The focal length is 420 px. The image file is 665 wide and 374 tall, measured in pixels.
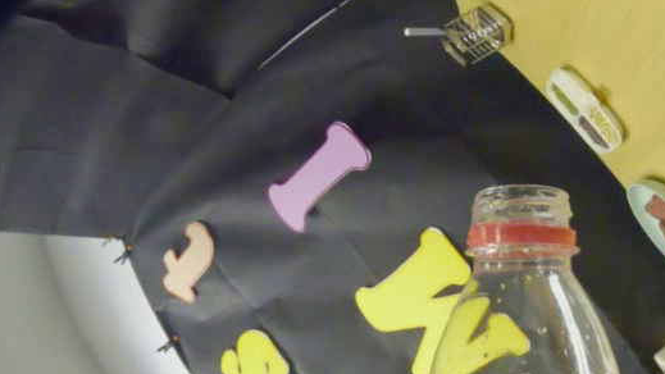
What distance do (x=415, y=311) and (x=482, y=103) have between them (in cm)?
53.7

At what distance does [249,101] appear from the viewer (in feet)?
3.92

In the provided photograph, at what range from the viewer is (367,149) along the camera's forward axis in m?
0.97

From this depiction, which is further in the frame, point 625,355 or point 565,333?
point 625,355

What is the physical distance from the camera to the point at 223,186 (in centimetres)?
120.8

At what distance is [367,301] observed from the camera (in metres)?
0.93

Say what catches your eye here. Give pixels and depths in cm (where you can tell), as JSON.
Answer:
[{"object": "little oval dish", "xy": [584, 109], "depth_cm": 52.0}, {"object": "small wire basket", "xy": [474, 33]}]

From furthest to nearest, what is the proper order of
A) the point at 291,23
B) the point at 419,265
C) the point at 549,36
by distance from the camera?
the point at 291,23
the point at 419,265
the point at 549,36

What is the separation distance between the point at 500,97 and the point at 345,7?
561 mm

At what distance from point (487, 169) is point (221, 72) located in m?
0.81

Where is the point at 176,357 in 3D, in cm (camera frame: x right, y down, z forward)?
(-62.8, 61.4, 135.8)

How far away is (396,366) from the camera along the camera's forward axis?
0.88 m

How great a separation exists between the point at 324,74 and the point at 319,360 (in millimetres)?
823

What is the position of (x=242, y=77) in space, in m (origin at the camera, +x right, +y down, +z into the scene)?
(-0.292, -0.373, 1.186)

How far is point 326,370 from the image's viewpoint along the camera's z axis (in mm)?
981

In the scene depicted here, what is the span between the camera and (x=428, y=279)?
0.85 m

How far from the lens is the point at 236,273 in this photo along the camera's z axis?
1158mm

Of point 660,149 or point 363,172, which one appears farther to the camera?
point 363,172
